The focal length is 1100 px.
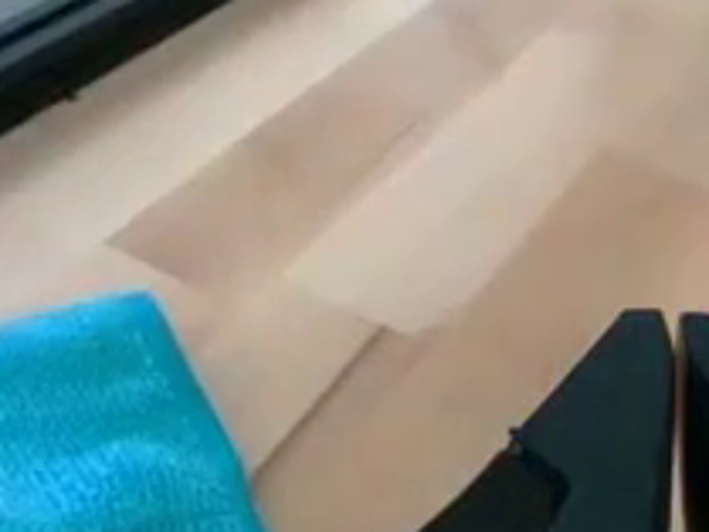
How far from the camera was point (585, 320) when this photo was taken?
278 millimetres

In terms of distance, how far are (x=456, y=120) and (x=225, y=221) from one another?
0.082 metres

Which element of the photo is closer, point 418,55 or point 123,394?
point 123,394

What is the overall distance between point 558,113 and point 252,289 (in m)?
0.120

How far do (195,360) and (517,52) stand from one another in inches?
6.61

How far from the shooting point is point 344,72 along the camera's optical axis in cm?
36.3

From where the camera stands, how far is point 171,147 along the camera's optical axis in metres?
0.332

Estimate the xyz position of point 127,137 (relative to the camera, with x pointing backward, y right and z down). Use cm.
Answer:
(-33.6, -6.4, -3.8)

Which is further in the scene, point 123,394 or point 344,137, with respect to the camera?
point 344,137

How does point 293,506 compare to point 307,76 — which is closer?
point 293,506

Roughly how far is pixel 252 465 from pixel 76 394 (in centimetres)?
3.9

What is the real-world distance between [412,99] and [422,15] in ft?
0.183

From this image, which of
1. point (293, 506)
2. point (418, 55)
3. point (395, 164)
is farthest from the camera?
point (418, 55)

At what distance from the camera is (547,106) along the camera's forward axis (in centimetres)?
34.9

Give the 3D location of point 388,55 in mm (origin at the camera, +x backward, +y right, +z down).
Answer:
(-371, 12, -71)

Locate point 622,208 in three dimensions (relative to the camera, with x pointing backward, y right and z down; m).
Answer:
(-0.311, 0.078, -0.017)

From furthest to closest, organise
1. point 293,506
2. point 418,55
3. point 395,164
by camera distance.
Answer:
point 418,55, point 395,164, point 293,506

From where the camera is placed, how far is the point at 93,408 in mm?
244

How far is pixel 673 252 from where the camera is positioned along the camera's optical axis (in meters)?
0.296

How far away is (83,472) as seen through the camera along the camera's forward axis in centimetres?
23.3

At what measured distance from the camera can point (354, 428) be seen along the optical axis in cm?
25.5

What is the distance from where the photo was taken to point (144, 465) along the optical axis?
23.3cm

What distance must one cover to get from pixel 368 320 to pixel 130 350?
0.057 metres
